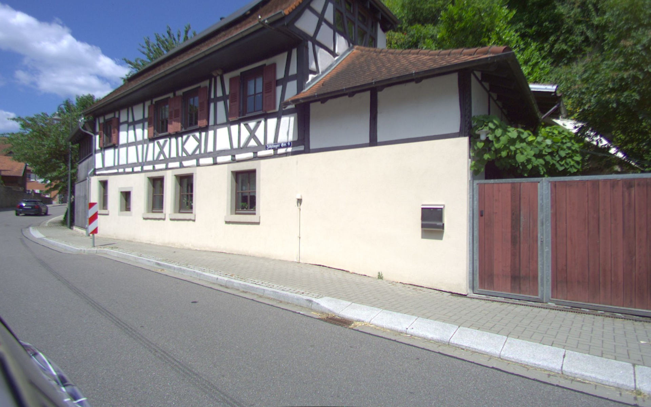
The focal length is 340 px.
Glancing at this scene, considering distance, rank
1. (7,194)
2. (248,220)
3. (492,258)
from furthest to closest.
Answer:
(7,194)
(248,220)
(492,258)

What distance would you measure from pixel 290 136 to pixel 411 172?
334 cm

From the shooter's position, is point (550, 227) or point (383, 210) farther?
point (383, 210)

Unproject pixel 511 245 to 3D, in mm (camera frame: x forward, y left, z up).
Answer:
(5446, -3072, -667)

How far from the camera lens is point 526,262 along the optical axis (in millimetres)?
5363

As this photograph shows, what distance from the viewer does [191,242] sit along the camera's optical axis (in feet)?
33.5

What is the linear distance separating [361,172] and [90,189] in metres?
13.4

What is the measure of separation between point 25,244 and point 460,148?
15241 mm

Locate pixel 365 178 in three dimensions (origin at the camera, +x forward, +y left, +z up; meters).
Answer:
(6.88, -0.91, 0.48)

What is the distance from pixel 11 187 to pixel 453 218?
199 ft

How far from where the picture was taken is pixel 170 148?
37.2 ft

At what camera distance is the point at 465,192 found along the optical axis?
575 centimetres

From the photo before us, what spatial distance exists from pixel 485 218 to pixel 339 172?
9.71 feet

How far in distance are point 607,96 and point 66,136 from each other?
24.9 m

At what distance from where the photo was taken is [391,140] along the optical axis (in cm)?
671

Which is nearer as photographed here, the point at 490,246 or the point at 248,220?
the point at 490,246

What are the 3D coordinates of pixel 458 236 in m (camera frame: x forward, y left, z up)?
(5.78, -2.35, -0.57)

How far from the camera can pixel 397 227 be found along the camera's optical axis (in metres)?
6.44

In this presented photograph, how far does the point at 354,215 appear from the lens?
7.00m

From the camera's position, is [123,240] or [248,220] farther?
[123,240]

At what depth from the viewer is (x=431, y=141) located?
611 centimetres

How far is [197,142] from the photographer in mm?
10452

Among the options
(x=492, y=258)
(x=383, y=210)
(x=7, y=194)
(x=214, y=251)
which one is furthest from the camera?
(x=7, y=194)
